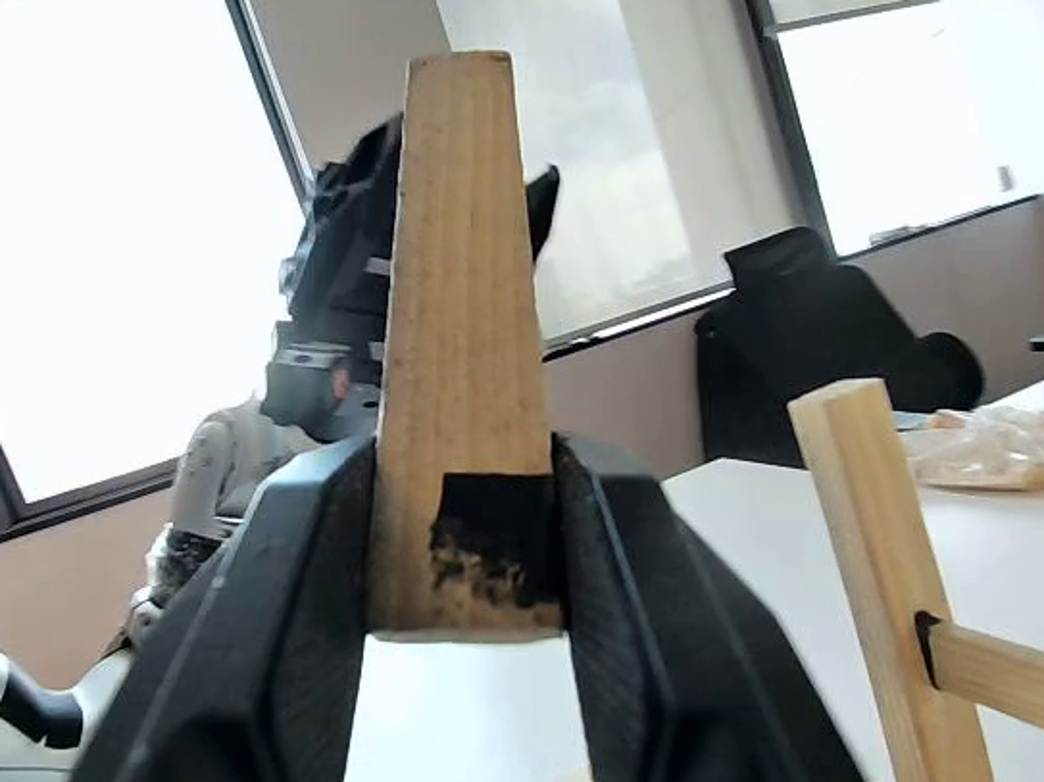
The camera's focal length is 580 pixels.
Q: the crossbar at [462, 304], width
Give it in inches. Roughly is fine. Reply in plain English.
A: Side to side, the width of the crossbar at [462, 304] is about 1 inch.
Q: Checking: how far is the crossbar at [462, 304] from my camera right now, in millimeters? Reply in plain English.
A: The distance from the camera to the crossbar at [462, 304] is 110 millimeters.
